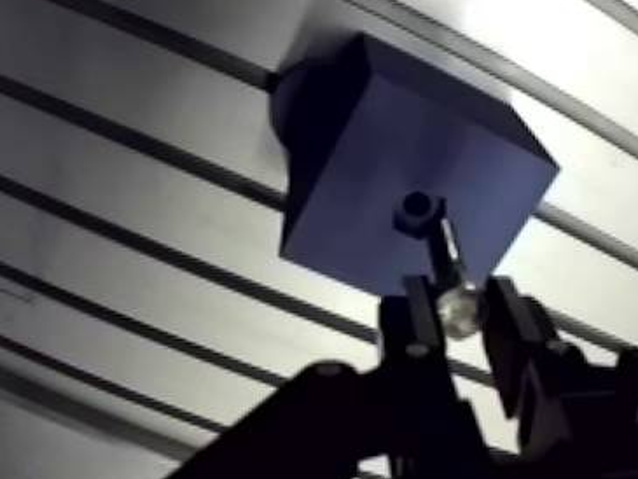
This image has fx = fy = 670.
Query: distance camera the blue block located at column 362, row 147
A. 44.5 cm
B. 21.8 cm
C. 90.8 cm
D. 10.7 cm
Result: B
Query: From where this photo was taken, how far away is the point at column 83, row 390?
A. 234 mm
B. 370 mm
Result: B
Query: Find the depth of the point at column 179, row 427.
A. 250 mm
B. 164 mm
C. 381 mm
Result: C
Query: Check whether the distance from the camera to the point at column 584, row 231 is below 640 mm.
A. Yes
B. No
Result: A
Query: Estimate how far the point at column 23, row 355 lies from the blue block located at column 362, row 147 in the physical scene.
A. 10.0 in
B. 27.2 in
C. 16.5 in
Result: A
